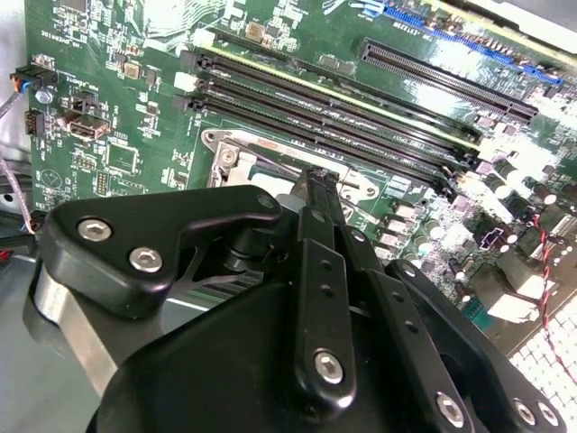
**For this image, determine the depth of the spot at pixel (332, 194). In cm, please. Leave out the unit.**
15.0

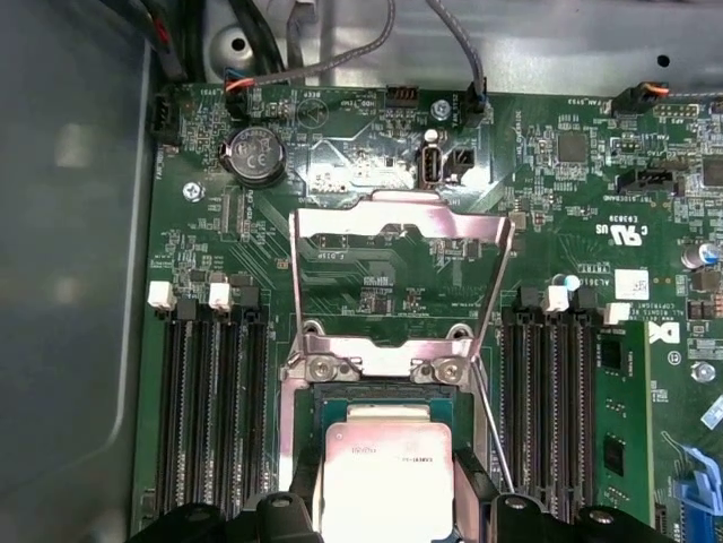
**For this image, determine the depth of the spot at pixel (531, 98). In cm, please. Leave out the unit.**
17.7

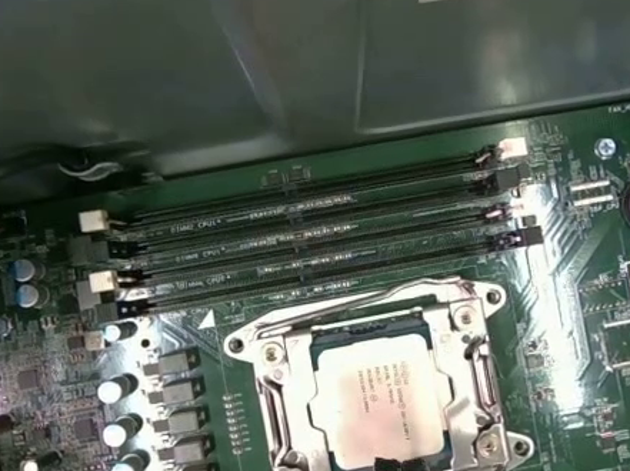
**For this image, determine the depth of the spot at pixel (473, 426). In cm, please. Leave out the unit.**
19.1

